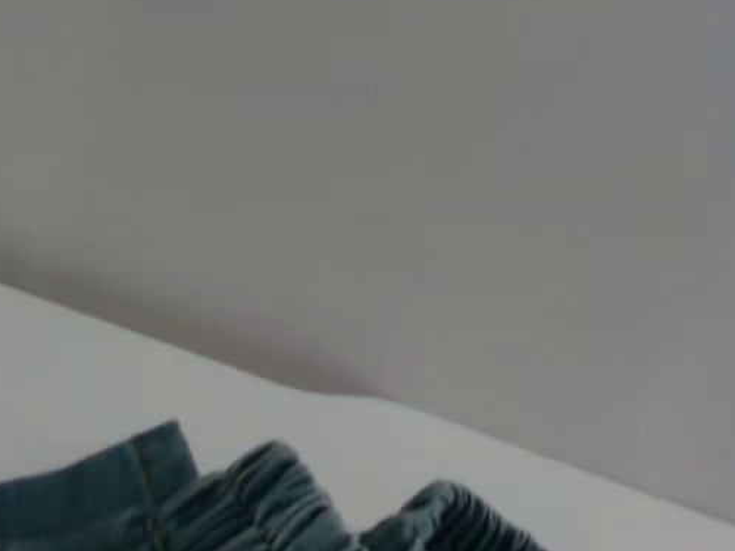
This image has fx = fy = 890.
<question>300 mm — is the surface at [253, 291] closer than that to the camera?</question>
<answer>No.</answer>
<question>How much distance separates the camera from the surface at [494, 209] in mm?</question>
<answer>399</answer>
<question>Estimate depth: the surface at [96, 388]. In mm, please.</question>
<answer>391</answer>
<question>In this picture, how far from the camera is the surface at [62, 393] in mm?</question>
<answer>380</answer>
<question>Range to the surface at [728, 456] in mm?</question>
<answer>426</answer>
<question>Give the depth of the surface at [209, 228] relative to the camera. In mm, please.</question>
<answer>436</answer>
